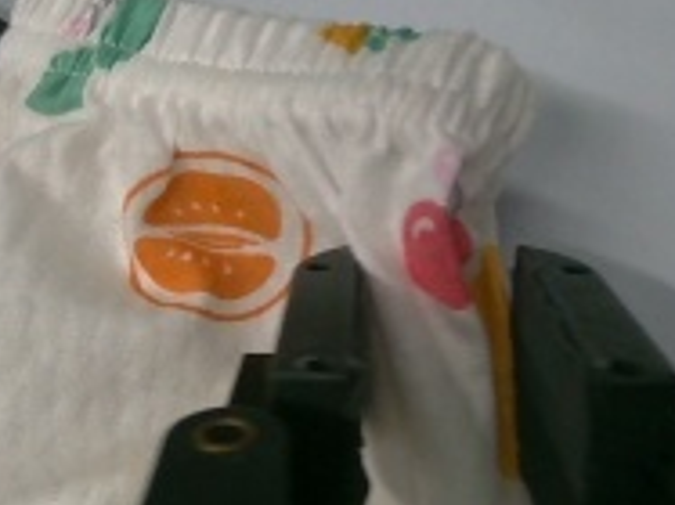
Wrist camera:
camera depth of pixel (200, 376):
3.7 inches
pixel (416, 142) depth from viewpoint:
3.5 inches
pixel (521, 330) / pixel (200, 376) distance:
1.5 inches
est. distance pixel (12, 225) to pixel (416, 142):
2.1 inches
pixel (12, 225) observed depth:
4.0 inches
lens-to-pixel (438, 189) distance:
3.5 inches
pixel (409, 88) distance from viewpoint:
3.6 inches
